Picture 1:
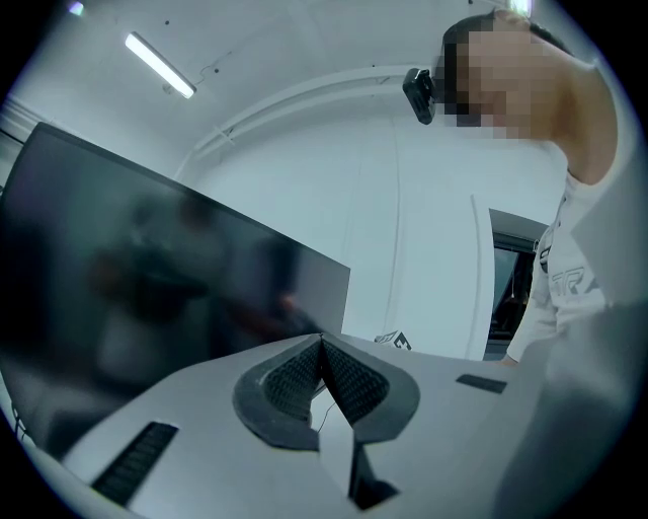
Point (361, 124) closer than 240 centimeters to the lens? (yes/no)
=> yes
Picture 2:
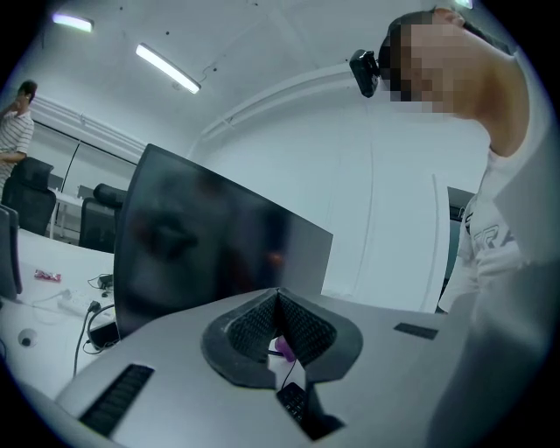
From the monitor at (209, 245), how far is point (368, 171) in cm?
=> approx 124.4 centimeters
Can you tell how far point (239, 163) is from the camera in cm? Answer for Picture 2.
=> Roughly 199.2 centimeters.
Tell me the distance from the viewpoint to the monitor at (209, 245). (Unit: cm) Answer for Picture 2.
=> It's 18.9 centimeters away.
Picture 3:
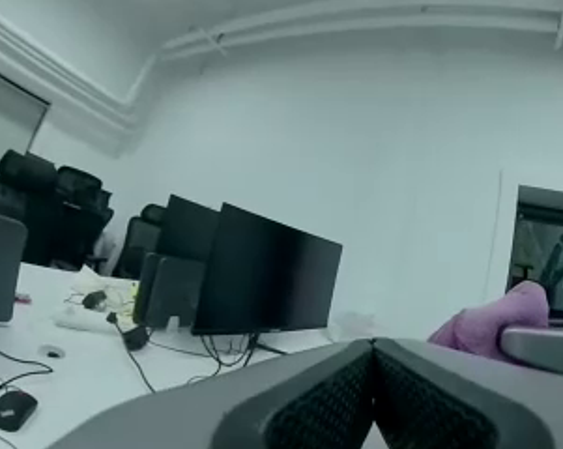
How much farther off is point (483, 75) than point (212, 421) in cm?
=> It's 134.0 centimeters farther away.
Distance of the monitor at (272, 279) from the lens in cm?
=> It's about 94.9 centimeters away.
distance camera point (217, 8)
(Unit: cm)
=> It's roughly 280.7 centimeters from the lens.
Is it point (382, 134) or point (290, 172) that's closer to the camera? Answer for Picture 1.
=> I'd say point (382, 134).
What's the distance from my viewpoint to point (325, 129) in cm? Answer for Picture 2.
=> It's roughly 125.2 centimeters from the lens.
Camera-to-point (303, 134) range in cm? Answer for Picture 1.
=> Somewhere near 146.6 centimeters.
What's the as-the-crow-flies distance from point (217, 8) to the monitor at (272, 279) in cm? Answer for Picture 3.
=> That's roughly 327.9 centimeters.
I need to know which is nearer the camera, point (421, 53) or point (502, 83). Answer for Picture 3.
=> Point (502, 83) sits closer.
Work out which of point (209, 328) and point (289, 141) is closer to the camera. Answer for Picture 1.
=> Point (209, 328) is closer to the camera.
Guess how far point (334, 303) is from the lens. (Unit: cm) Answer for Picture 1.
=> Estimated at 37.4 centimeters.
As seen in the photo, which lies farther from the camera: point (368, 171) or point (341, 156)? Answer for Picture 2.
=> It's point (341, 156).
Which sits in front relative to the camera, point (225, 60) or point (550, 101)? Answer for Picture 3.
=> It's point (550, 101).
